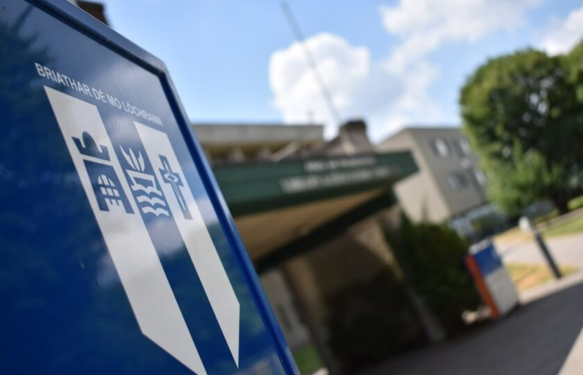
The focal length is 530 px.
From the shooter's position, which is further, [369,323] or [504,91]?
[504,91]

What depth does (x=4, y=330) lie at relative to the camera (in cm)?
119

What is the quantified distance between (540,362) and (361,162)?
17.5 feet

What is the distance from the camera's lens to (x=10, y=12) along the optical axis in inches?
64.1

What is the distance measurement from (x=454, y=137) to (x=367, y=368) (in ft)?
125

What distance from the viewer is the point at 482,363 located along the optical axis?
329 inches

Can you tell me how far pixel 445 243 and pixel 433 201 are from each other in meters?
30.6

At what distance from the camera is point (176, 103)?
8.42 feet

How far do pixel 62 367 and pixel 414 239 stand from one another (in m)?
11.0

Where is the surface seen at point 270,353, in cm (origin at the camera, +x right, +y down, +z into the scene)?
(-9, 68, 215)

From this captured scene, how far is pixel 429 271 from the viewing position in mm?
11492

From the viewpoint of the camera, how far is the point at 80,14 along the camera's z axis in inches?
79.3

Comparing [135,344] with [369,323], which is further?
[369,323]

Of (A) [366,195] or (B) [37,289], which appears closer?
(B) [37,289]

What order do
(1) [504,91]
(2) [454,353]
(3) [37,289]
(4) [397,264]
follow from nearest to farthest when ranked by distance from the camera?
(3) [37,289] → (2) [454,353] → (4) [397,264] → (1) [504,91]

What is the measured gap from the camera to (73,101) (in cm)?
174

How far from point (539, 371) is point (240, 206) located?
462cm

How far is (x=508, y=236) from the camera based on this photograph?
3625cm

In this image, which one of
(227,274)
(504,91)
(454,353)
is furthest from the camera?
(504,91)

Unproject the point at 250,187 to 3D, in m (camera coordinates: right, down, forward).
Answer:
(-0.63, 0.01, 8.08)

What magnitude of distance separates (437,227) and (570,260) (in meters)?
5.43

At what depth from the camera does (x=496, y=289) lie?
447 inches

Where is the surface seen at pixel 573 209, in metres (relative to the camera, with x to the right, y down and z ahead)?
(20.38, 1.58, 38.00)
